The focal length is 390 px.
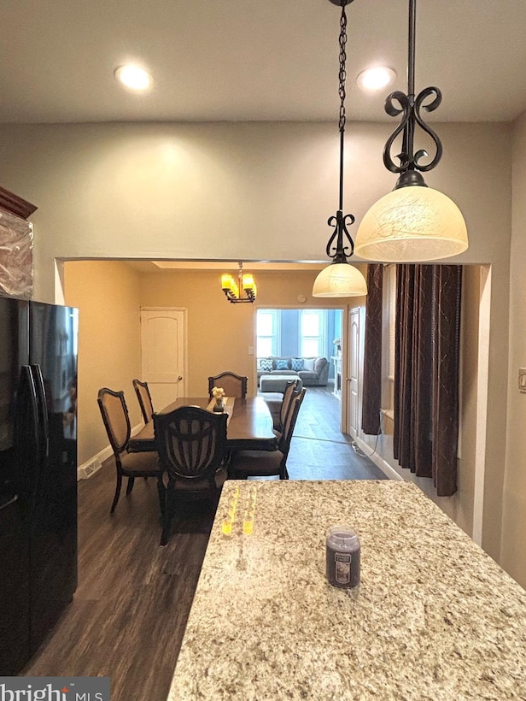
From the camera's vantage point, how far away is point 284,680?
0.75 metres

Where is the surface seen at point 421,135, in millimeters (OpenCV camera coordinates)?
(913, -1238, 2224)

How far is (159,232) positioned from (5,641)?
6.76ft

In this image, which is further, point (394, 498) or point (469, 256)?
point (469, 256)

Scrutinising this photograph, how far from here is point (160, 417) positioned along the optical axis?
2.75 meters

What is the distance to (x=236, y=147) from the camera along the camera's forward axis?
2.28 metres

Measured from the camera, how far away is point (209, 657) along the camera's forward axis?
2.66ft

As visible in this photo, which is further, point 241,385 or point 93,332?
point 241,385

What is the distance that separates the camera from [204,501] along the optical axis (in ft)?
11.8

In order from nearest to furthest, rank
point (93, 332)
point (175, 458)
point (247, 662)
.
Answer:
1. point (247, 662)
2. point (175, 458)
3. point (93, 332)

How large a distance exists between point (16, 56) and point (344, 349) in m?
5.39

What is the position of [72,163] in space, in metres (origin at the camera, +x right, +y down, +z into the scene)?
(-1.12, -1.09, 2.27)

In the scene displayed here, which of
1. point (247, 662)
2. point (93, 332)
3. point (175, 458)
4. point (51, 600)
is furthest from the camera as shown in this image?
point (93, 332)

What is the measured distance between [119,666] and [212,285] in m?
5.28

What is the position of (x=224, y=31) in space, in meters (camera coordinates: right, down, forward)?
(-0.16, -1.30, 1.58)

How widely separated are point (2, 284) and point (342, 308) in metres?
5.01

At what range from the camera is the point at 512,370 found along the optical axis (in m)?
2.25

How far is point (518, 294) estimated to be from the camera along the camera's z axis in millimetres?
2201

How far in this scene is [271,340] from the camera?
41.6 feet

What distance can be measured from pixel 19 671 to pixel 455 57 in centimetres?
334

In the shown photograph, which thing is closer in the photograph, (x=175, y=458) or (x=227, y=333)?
(x=175, y=458)

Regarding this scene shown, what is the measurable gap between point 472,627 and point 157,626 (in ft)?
5.86

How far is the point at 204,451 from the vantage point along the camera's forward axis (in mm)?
2833
